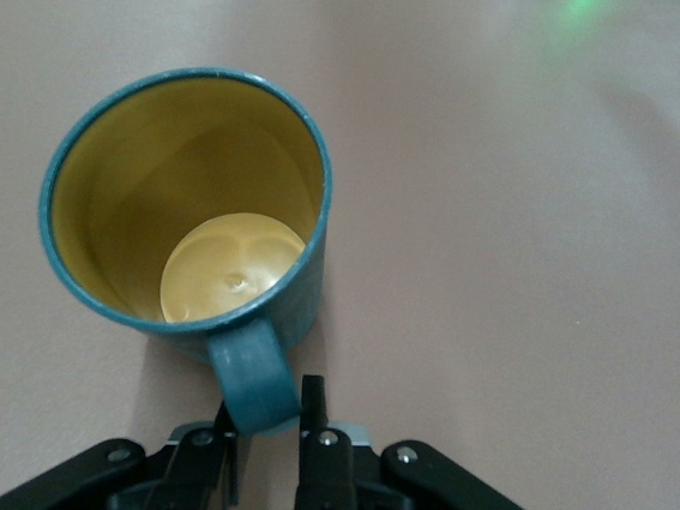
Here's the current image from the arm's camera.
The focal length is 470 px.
If y coordinates were measured upward from the bottom edge of the photo, which of the handle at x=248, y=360 or the cup would have the smaller y?
The handle
Would the lens need a longer focus distance for the cup than for the handle?
Yes
Suppose the planner flips the frame vertically. Which side, left or right, holds the cup?
Left
If the two objects were actually the same size, which would look bigger in the image, the cup or the handle?
The handle
To get rid of the cup with a single half-width crop, which side should I cut away, left or right?
Left
